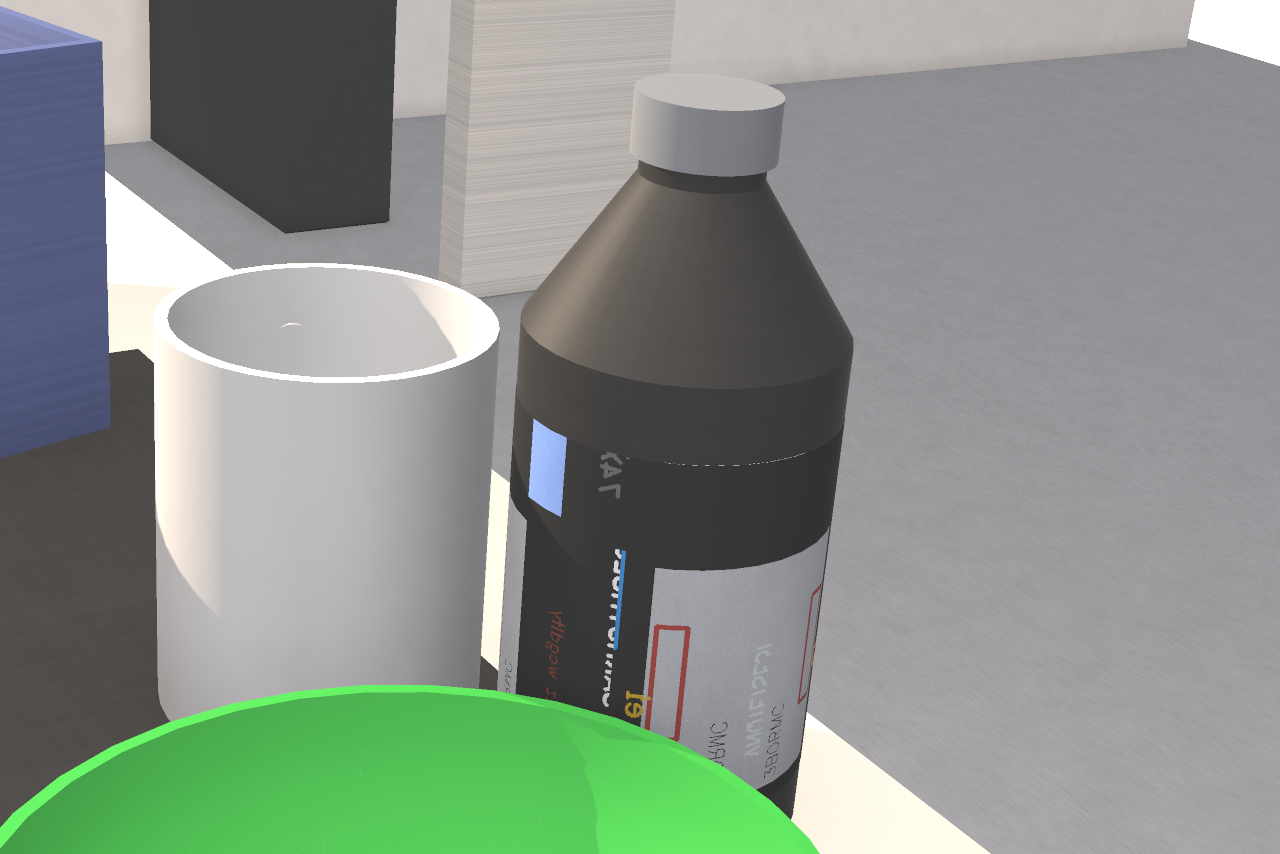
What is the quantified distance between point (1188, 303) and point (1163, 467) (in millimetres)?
770

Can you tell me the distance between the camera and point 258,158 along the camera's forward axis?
352.8 centimetres

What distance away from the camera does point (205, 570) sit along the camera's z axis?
0.450 metres

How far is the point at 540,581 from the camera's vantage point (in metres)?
0.421

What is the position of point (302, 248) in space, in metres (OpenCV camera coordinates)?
(-0.567, -0.300, 3.428)

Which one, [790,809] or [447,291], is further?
[447,291]

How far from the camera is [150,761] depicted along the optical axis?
0.397m

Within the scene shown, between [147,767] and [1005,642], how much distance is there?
79.54 inches

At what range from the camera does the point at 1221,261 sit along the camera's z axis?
378.8cm

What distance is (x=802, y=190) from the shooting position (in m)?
3.999

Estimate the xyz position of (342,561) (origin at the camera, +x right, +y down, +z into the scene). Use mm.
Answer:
(-65, 29, 443)

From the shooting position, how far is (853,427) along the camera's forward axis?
2899mm

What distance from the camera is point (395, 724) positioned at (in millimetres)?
421

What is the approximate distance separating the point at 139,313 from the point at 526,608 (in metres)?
0.344

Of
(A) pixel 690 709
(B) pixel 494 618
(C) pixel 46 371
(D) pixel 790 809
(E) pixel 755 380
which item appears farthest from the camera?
(C) pixel 46 371

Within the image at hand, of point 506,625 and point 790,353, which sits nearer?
point 790,353

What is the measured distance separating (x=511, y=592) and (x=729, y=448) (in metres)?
0.066
